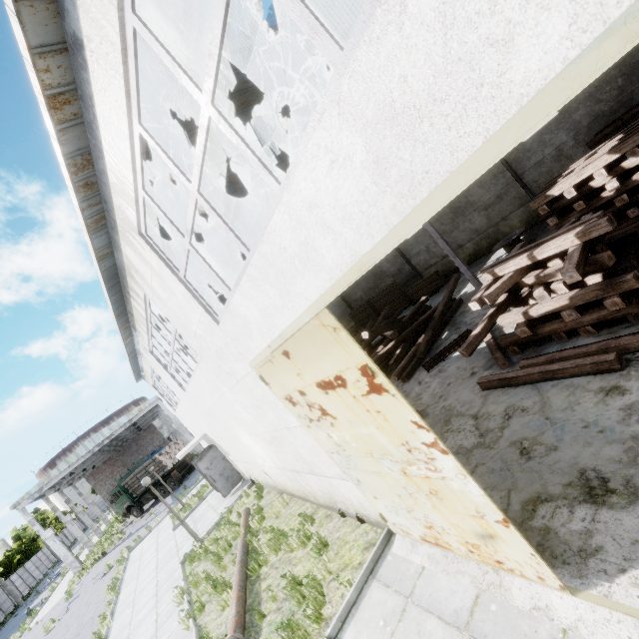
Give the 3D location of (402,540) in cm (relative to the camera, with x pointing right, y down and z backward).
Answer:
(142, 377, -545)

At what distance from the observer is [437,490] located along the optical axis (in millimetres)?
3789

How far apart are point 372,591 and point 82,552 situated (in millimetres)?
55379

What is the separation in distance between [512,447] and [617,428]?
146cm

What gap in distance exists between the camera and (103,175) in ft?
16.4

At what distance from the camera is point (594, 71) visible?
1189 millimetres

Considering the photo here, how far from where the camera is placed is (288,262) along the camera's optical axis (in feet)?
10.4

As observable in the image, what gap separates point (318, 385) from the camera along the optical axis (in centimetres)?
426

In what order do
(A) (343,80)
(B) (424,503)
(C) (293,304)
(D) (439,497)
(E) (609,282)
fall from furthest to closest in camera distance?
(E) (609,282) > (B) (424,503) > (D) (439,497) > (C) (293,304) > (A) (343,80)

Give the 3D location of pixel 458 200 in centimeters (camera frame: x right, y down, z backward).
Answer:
(768, -658, -1762)

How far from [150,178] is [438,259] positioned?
58.9ft

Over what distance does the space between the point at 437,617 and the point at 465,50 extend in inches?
227

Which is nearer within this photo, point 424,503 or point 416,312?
point 424,503

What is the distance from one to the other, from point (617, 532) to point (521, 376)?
3.34 metres

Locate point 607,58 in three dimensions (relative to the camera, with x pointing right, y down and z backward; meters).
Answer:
(1.04, -0.94, -1.15)

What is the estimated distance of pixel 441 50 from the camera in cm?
147

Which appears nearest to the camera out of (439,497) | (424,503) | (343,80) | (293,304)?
(343,80)

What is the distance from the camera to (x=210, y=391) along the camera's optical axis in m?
9.16

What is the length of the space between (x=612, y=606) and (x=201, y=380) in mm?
8687

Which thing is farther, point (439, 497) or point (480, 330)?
point (480, 330)

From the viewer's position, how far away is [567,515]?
3906 millimetres

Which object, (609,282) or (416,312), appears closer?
(609,282)

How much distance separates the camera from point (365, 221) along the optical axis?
2.29 m
